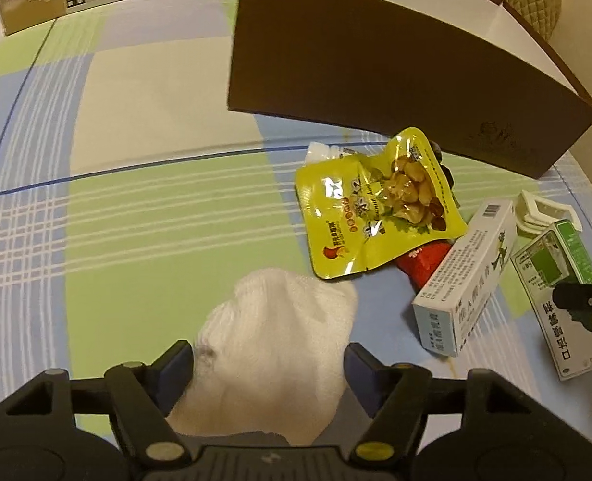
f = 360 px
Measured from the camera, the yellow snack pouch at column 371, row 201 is 0.221 metres away.
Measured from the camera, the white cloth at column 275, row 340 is 0.135 metres away.
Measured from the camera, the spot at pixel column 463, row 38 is 0.204 metres away.
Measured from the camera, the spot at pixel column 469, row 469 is 0.049 metres away.
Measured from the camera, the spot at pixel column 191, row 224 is 0.216 metres away.
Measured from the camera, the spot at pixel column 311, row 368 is 0.138 metres away.
